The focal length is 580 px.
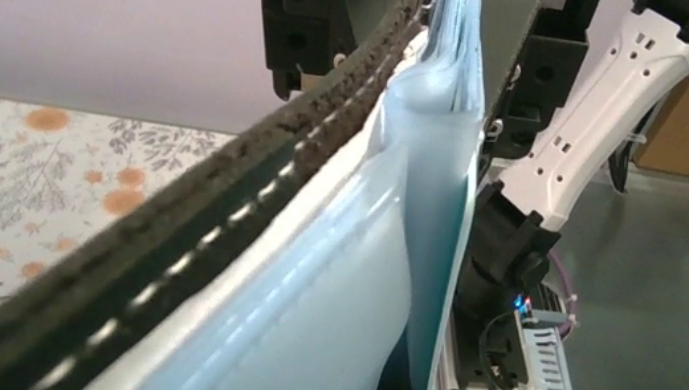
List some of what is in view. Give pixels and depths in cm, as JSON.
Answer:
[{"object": "card", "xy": [445, 230], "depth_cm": 8.4}]

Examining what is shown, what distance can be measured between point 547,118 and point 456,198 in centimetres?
12.5

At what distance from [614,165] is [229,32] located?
56.7 cm

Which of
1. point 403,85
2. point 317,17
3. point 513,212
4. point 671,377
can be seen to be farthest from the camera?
point 671,377

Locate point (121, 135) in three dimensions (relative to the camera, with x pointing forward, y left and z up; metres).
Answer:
(0.729, 0.266, 0.070)

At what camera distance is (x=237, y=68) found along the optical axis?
0.785 meters

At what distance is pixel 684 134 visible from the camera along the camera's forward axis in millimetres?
800

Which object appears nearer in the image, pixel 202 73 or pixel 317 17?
pixel 317 17

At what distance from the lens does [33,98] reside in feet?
2.710

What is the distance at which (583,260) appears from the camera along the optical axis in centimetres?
68.1

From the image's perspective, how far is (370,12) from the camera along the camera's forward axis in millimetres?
147

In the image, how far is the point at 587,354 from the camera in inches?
22.55

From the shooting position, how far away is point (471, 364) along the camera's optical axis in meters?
0.536

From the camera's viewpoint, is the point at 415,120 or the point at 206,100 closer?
the point at 415,120

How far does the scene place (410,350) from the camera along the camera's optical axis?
0.084 metres

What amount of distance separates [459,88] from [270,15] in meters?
0.113

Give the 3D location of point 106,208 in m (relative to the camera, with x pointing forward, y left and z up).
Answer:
(0.637, 0.248, -0.015)

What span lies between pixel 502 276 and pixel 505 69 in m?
0.388
